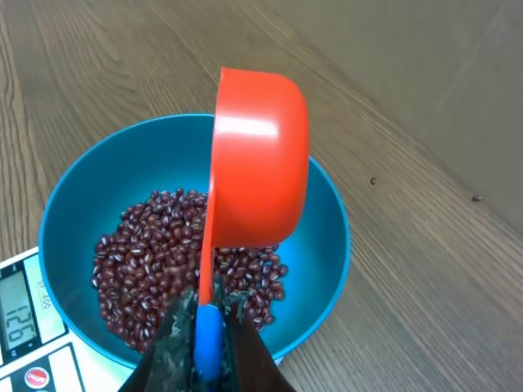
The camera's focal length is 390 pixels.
the scoop seen at 260,148 in-plane gripper correction	Right: 1.1 centimeters and up: 3.5 centimeters.
Euclidean distance to the blue bowl seen at 151,157 from fingertips	19.2 centimeters.
jaws-to-white scale seen at 29,356 translation	Left: 11.9 centimeters, down: 13.1 centimeters and forward: 9.8 centimeters.
